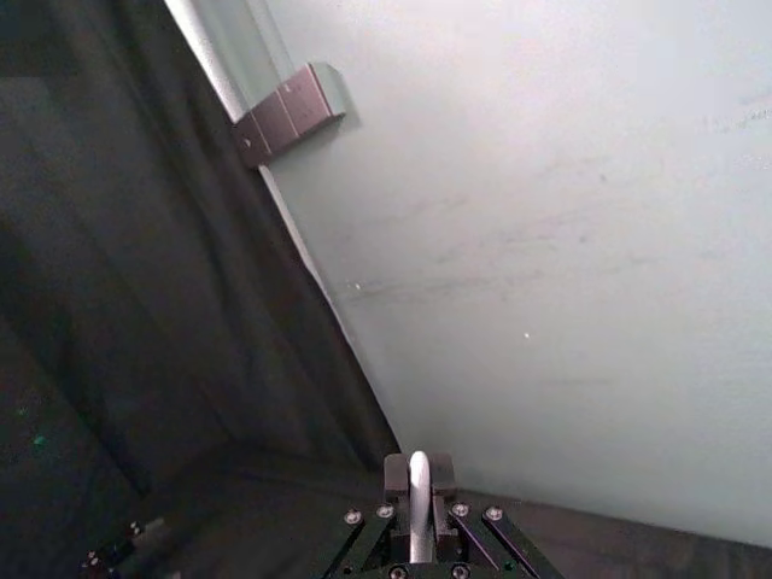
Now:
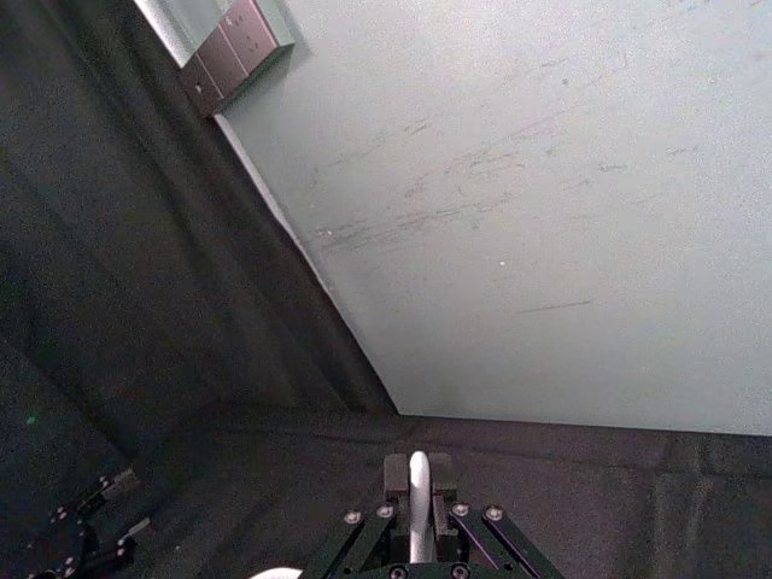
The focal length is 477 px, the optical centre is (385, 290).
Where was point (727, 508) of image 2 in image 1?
out of view
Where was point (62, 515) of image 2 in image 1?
[93, 561]
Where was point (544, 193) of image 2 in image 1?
[574, 276]
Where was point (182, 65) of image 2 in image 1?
[236, 121]
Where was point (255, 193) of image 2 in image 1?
[289, 242]
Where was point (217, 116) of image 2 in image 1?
[261, 168]
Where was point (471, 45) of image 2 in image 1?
[516, 135]
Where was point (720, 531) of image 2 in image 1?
out of view
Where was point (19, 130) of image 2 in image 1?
[79, 170]
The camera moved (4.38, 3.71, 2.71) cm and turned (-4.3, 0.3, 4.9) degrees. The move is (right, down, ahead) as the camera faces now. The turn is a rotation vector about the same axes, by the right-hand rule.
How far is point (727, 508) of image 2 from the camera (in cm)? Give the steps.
In image 1: out of view, so can't triangulate
Estimated depth ≈ 29.8 cm
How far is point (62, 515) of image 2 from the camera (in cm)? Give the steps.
In image 1: (93, 561)
Lens distortion: small
Corrected for the turn = (93, 561) rotated by (4.3, -0.3, -4.9) degrees = (123, 539)
Shift in x = 123 - 62 = 61 px
Pixels from centre = 123 - 385 = -262 px
Depth = (focal length · move right - pixels from centre · move ahead) / shift = (477 · 4.38 - (-262) · 2.71) / 61 = (2089.26 - (-710.02)) / 61 = 2799.28 / 61 = 45.9 cm
